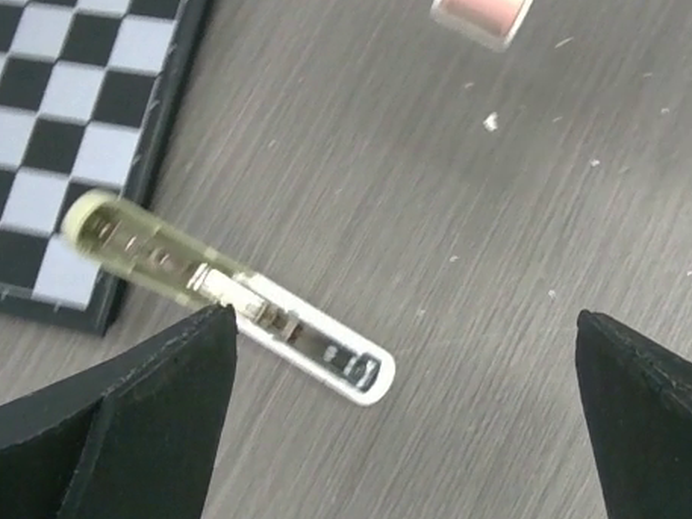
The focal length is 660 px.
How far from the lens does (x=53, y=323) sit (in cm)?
38.4

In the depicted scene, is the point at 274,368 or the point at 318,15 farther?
the point at 318,15

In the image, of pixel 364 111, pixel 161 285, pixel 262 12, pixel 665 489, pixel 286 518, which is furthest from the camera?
pixel 262 12

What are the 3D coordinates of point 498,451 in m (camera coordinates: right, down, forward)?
(0.079, 0.098, 0.331)

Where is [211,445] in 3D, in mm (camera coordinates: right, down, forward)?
(-27, 37, 136)

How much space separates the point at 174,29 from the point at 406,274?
208 millimetres

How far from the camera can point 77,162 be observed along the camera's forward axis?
40.2 cm

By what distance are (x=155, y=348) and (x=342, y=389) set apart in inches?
9.40

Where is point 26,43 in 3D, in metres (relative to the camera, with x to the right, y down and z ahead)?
(-0.200, -0.137, 0.430)

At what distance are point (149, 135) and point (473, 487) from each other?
0.881 feet

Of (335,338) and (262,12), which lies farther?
(262,12)

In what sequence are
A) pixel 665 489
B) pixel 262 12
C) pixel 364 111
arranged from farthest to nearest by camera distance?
pixel 262 12 → pixel 364 111 → pixel 665 489

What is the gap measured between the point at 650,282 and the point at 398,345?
13.7 cm

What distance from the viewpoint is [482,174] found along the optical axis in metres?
0.363

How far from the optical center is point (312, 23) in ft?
1.341

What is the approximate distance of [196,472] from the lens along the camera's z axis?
127mm

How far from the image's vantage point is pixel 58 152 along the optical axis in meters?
0.407

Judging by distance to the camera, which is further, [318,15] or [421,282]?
[318,15]

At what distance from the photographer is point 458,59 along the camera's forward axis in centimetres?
38.1

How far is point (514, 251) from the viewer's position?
1.147 feet

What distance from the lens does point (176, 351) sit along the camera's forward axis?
116mm

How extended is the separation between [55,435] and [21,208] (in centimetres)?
36.3

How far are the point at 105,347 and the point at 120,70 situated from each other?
16.6cm
